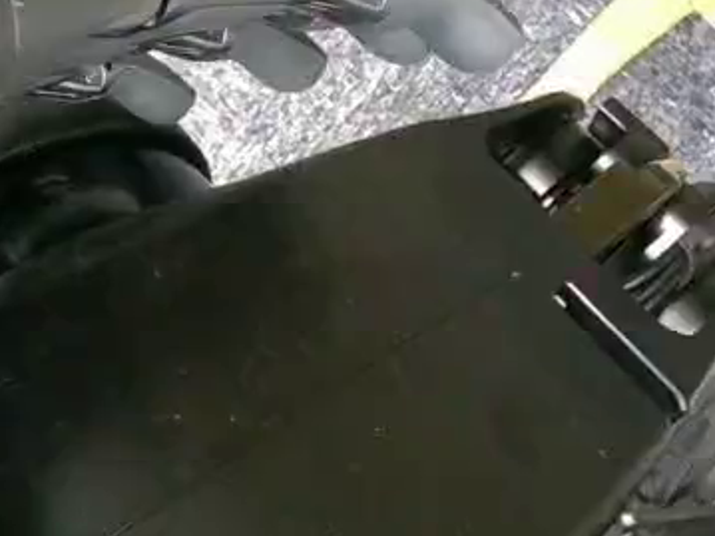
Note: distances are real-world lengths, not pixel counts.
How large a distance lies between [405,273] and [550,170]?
0.064m

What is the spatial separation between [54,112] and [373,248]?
53mm

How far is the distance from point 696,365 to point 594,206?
3.2cm

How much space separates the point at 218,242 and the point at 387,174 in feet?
0.112

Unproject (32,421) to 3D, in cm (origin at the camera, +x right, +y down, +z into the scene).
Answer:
(-3.9, 1.8, 10.0)

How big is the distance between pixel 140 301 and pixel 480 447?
1.94 inches

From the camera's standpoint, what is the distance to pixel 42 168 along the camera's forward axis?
0.124m

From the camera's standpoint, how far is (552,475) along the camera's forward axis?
11.8 cm

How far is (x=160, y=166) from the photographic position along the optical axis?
13.9 centimetres

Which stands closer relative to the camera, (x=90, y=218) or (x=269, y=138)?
(x=90, y=218)

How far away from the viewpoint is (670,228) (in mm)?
164

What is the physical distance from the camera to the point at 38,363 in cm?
10.3

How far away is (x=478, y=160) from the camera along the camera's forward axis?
15.4cm

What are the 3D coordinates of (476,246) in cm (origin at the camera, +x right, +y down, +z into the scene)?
(1.9, -0.4, 13.9)

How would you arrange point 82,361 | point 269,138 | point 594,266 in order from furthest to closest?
point 269,138
point 594,266
point 82,361

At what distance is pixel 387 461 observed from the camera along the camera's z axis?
0.110m

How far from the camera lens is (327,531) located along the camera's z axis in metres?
0.102

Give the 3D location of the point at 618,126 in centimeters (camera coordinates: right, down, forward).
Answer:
(5.2, -2.8, 17.7)

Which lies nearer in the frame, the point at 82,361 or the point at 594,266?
the point at 82,361

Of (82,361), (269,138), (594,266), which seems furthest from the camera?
(269,138)

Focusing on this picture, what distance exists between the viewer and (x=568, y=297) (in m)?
0.141

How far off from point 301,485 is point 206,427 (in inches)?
0.54
